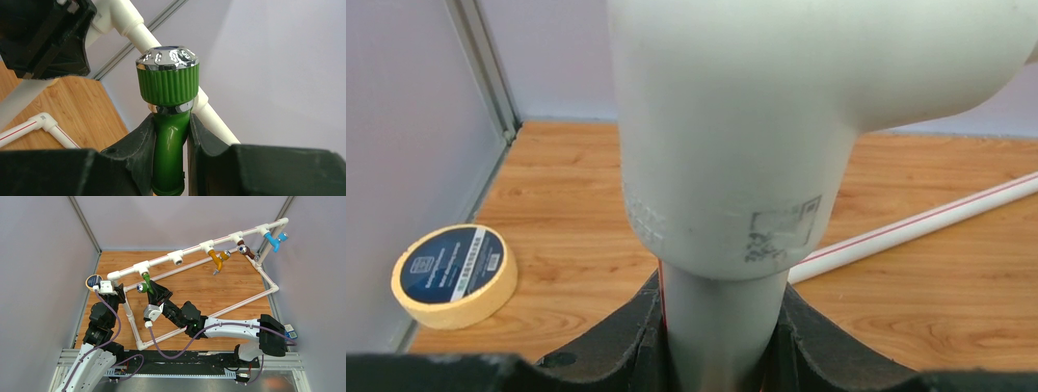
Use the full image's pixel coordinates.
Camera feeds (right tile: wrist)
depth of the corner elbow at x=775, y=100 2.0 in
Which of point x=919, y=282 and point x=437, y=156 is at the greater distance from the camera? point x=437, y=156
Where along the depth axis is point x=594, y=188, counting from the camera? 23.0 in
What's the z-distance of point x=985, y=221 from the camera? 21.0 in
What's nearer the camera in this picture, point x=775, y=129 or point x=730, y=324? point x=775, y=129
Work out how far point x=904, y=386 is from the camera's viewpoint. 1.4 in
